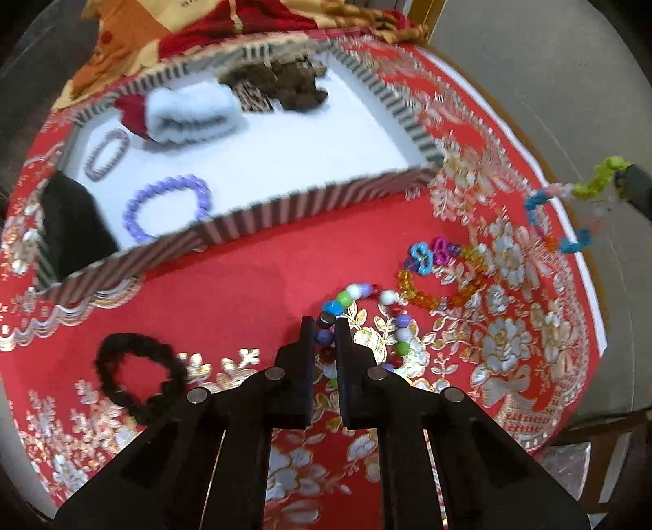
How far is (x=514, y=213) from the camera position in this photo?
0.696ft

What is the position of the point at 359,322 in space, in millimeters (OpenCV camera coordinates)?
(23, 35, 155)

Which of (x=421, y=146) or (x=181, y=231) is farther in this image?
(x=421, y=146)

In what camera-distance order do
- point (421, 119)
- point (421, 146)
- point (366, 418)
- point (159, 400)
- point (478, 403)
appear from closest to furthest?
point (366, 418) < point (159, 400) < point (478, 403) < point (421, 146) < point (421, 119)

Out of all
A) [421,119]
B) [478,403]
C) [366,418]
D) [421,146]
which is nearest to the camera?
[366,418]

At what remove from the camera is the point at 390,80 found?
26.0cm

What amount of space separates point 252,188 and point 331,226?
0.207 ft

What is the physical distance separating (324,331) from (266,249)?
0.064 metres

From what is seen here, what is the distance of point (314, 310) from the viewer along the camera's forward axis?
15.3 centimetres

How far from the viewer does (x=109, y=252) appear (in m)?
0.127

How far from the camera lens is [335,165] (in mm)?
189

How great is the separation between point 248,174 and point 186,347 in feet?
0.425

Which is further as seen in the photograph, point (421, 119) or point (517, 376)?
point (421, 119)

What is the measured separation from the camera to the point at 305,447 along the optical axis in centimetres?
12.4

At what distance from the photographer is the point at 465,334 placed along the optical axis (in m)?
0.161

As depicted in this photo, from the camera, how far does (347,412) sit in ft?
0.229

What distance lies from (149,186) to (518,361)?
0.341 metres

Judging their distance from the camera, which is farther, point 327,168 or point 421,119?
point 421,119

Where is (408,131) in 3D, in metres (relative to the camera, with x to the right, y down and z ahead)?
(0.075, -0.118, 0.188)

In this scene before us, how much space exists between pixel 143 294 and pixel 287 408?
0.133 metres

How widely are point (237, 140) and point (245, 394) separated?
19.4 cm

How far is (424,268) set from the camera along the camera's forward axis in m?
0.169

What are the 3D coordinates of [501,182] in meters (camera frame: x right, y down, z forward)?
(0.206, -0.097, 0.224)
